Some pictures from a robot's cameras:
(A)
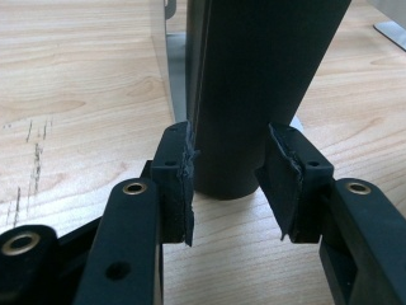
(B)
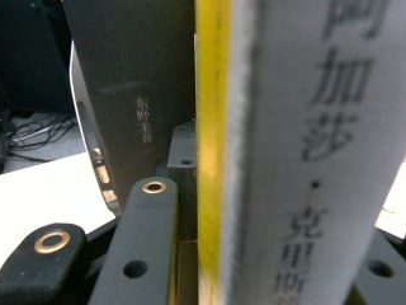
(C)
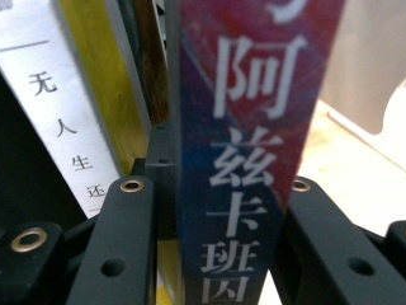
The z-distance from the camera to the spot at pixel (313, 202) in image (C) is 0.074 metres.
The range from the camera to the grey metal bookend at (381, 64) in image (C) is 0.264 metres.
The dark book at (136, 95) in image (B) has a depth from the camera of 0.100 metres.
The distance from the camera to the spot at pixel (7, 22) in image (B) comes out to 1.327 metres.
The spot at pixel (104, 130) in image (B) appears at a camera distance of 0.104 metres.
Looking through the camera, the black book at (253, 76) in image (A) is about 0.097 metres away.
